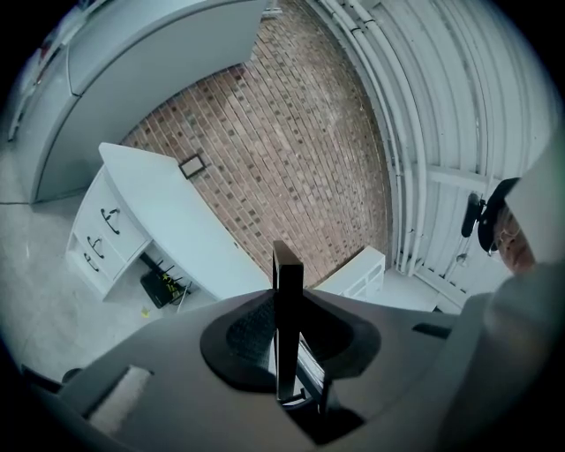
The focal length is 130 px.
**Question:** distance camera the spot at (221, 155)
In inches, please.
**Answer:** 19.5 inches

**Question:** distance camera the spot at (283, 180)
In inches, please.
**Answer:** 22.1 inches

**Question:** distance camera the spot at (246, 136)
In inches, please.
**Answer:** 19.0 inches

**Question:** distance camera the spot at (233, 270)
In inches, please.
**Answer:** 16.4 inches

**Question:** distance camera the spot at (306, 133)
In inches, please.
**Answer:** 20.5 inches

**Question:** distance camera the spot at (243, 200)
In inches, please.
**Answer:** 22.0 inches

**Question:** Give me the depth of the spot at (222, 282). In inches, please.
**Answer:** 13.3 inches

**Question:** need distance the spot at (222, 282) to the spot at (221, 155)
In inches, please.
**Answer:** 19.3 inches

